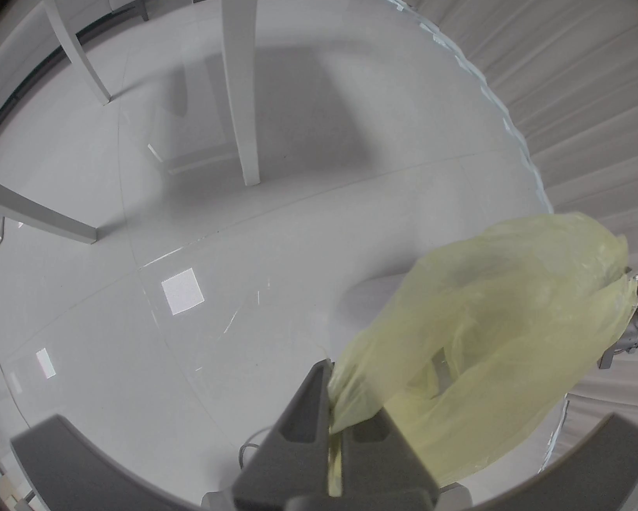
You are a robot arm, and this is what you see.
Which has the larger depth value, the point at (429, 224) or the point at (286, 275)?
(A) the point at (429, 224) (B) the point at (286, 275)
A

How far is the point at (248, 107) from me, looking through this camera?
(A) 8.9 cm (B) 16.9 cm (C) 32.1 cm
B

What's the spatial distance between the point at (248, 107) and the point at (429, 224)?
(A) 26.1 cm (B) 101.8 cm (C) 64.7 cm (D) 41.1 cm
D

Camera-to-point at (220, 222) range?
(A) 46.8 cm (B) 31.8 cm
B

Let me know the depth of the point at (195, 398).
(A) 58.2 cm (B) 26.8 cm
B

